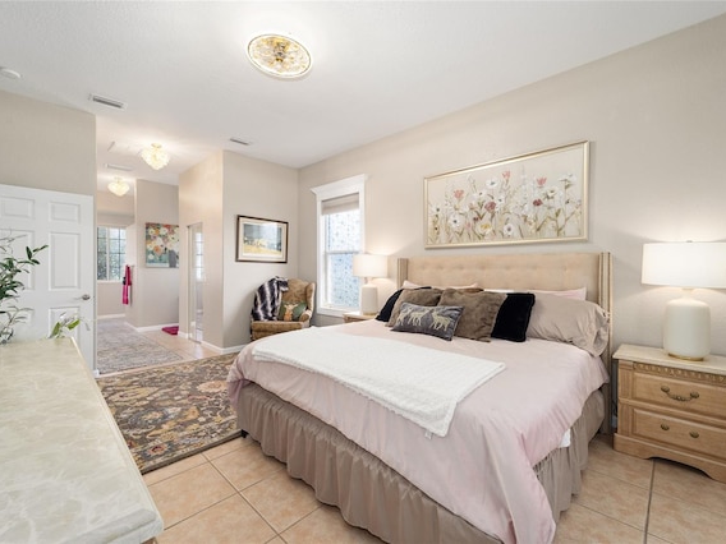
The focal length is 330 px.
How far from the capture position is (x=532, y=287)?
286cm

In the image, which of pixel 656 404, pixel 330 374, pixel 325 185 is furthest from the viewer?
pixel 325 185

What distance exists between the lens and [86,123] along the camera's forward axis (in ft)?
11.7

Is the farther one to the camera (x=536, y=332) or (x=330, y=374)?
(x=536, y=332)

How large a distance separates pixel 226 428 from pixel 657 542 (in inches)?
101

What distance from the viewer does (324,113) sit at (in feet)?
11.5

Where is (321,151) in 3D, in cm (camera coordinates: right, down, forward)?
(-58, -169, 465)

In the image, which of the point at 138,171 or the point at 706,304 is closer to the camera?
the point at 706,304

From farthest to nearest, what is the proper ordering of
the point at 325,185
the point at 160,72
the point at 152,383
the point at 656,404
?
1. the point at 325,185
2. the point at 152,383
3. the point at 160,72
4. the point at 656,404

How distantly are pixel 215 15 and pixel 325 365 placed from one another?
236 centimetres

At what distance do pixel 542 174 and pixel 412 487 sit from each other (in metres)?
2.66

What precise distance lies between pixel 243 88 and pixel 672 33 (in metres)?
3.34

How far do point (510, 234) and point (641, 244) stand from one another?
934 mm

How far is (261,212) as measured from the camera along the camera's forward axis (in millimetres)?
5001

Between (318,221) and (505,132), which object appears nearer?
(505,132)

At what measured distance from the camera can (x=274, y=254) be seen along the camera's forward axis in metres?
5.15

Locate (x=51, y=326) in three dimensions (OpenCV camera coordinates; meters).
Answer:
(-3.14, 0.55, 3.36)

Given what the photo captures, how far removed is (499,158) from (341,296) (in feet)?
9.03

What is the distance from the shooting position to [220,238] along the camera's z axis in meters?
4.66

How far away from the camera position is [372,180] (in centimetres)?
429

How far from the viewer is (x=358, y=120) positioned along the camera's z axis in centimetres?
368

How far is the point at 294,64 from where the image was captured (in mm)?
2485

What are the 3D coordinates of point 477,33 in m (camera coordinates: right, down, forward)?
(0.81, -1.67, 2.33)
